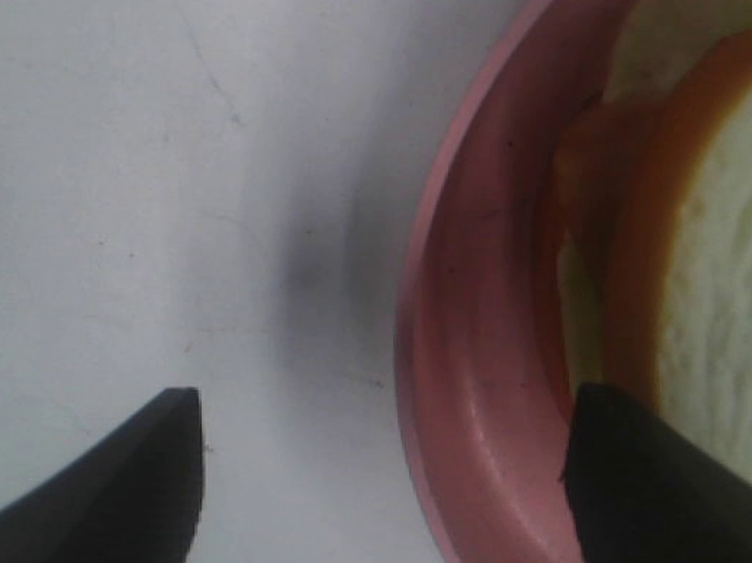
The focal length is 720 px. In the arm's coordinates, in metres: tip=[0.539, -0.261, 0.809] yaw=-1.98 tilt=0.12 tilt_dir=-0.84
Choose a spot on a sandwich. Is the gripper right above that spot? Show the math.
Sandwich: at (746, 264)
Spot straight below the gripper: (370, 321)
Error right in the image ≈ 0.059 m
Error up in the image ≈ 0.029 m
Image right, in the arm's axes = (cos(yaw), sin(yaw)) = (cos(-1.98), sin(-1.98)) = (-0.398, -0.917)
Image up, in the arm's axes = (-sin(yaw), cos(yaw)) = (0.917, -0.398)
Move = error right * image right + error up * image up = 0.059 * (-0.398, -0.917) + 0.029 * (0.917, -0.398) = (0.003, -0.066) m
New position = tip + move = (0.539, -0.261) + (0.003, -0.066) = (0.542, -0.327) m
Length of the move = sqrt(0.003^2 + (-0.066)^2) = 0.066 m
Lined up (within 0.02 m)? 0.066 >= 0.02, so no
